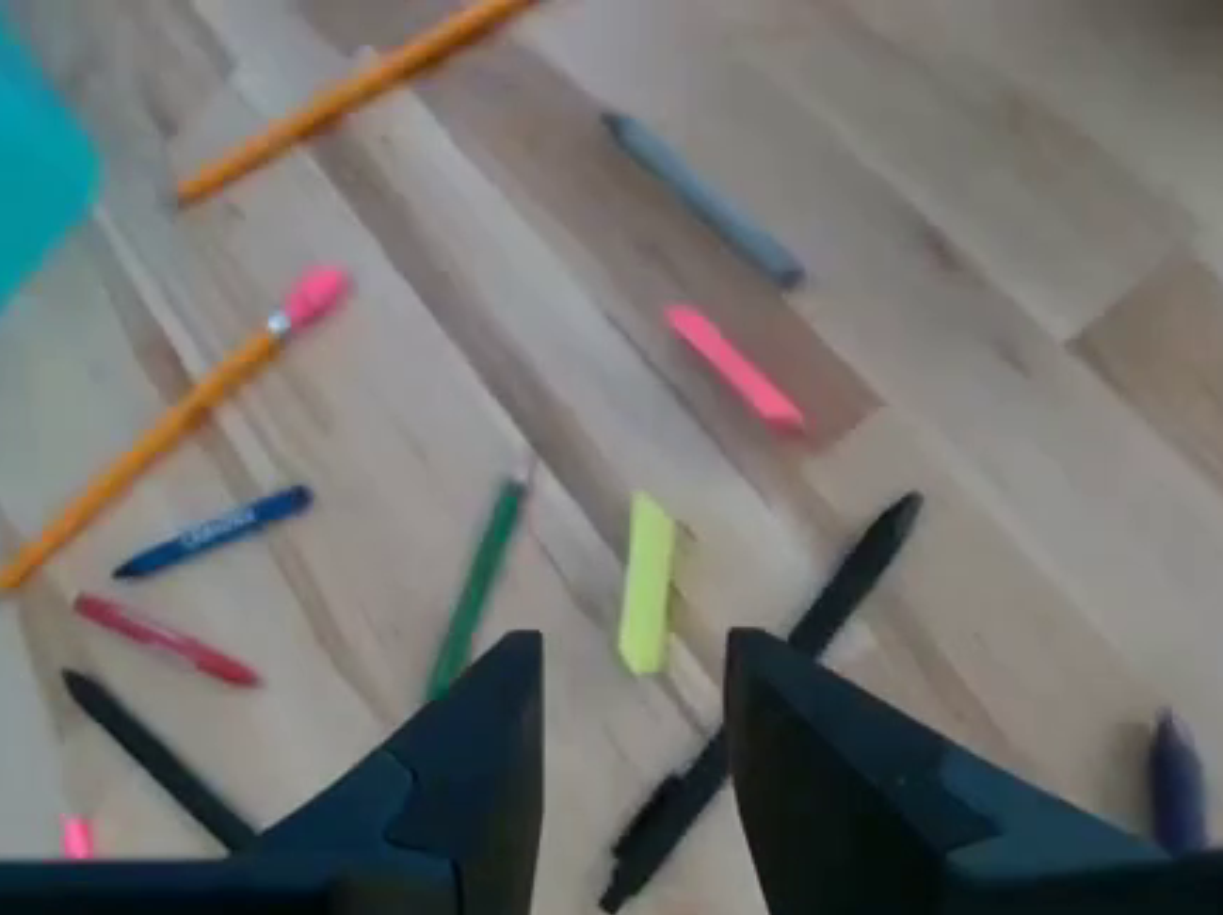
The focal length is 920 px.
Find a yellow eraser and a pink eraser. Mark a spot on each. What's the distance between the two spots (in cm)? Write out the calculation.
Yellow eraser: at (648, 523), depth ~ 26.2 cm
Pink eraser: at (693, 326), depth ~ 25.8 cm
Gap in the image plane ~ 5.7 cm
Depth gap = 26.2 - 25.8 = 0.4 cm
Total distance = sqrt(gap in the image plane**2 + depth gap**2) = sqrt(5.7**2 + 0.4**2) = 5.7 cm
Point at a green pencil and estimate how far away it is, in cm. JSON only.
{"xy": [492, 549], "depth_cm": 29.0}
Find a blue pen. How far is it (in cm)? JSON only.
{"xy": [230, 526], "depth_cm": 32.5}
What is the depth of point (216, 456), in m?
0.33
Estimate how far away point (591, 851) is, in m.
0.27
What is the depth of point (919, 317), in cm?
25.8
